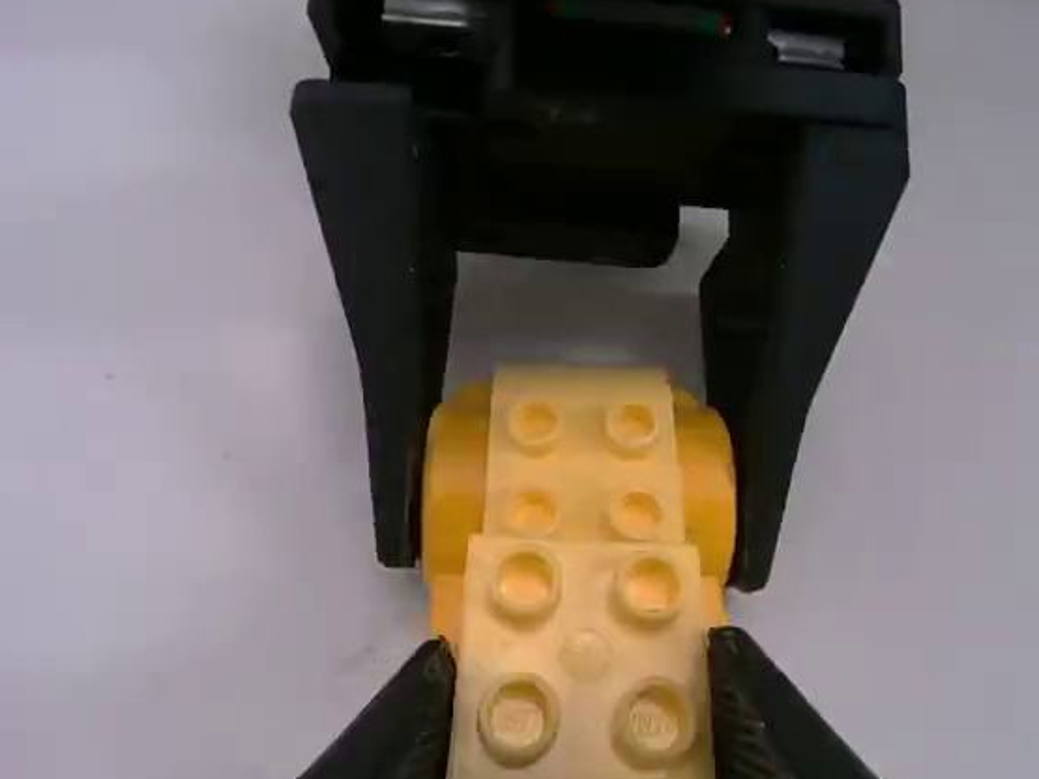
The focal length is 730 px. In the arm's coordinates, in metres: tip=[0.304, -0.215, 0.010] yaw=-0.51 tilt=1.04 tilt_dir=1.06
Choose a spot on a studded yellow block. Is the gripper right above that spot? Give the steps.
Studded yellow block: at (579, 753)
Going straight down, the gripper lands at: (585, 675)
Gap right in the image ≈ 0.000 m
Gap up in the image ≈ -0.010 m
Image right, in the arm's axes = (cos(yaw), sin(yaw)) = (cos(-0.51), sin(-0.51)) = (0.873, -0.488)
Image up, in the arm's axes = (-sin(yaw), cos(yaw)) = (0.488, 0.873)
Move = gap right * image right + gap up * image up = 0.000 * (0.873, -0.488) + (-0.010) * (0.488, 0.873) = (-0.005, -0.009) m
New position = tip + move = (0.304, -0.215) + (-0.005, -0.009) = (0.299, -0.224) m
Length of the move = sqrt((-0.005)^2 + (-0.009)^2) = 0.010 m
Lined up (within 0.02 m)? 0.010 < 0.02, so yes
